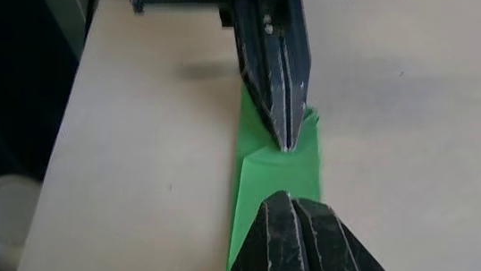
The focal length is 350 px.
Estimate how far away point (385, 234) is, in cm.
14.5
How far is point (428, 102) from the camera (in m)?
0.191
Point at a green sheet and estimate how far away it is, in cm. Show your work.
Pixel: (265, 171)
Edges: (234, 182), (319, 189)
Size in pixels = sqrt((319 - 234)^2 + (189 - 182)^2) = 85 px
True size ≈ 3.8 cm
Depth = focal length * true size / size in pixels = 350 * 3.8 / 85 = 15.6 cm
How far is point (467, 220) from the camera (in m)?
0.152
